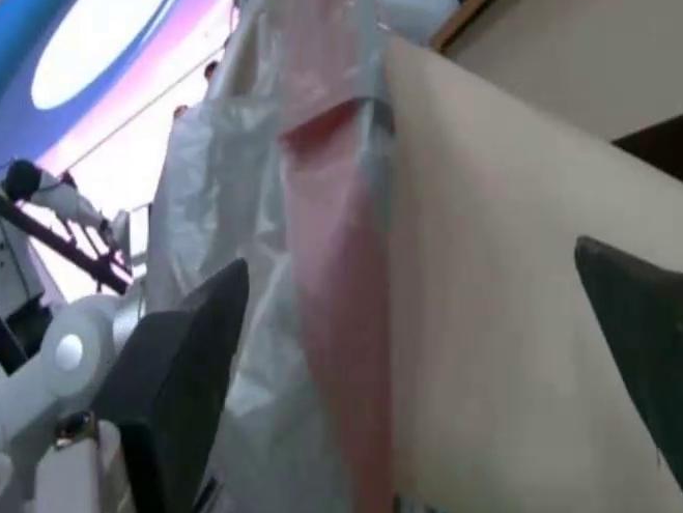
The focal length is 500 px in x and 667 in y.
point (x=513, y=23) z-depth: 49 centimeters
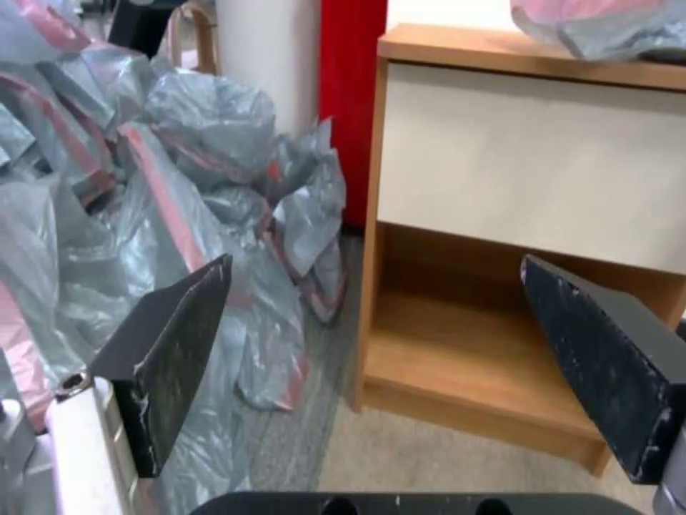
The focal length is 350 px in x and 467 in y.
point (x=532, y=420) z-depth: 53 centimeters
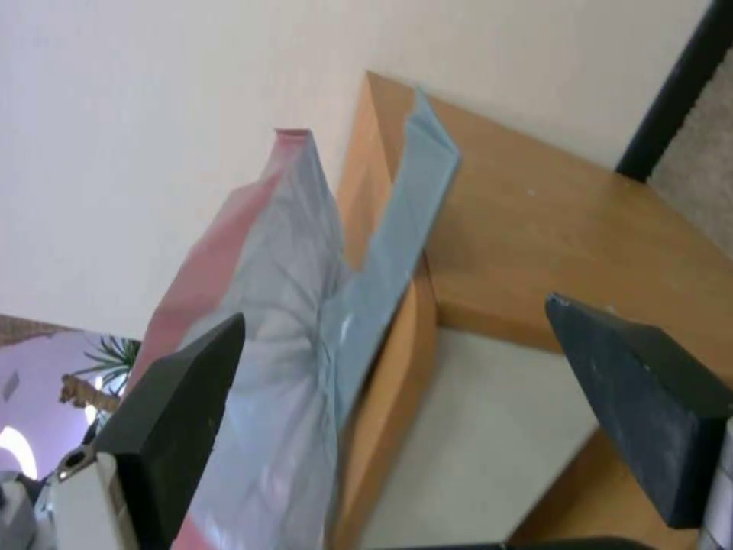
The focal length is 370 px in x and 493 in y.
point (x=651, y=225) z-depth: 46 centimeters
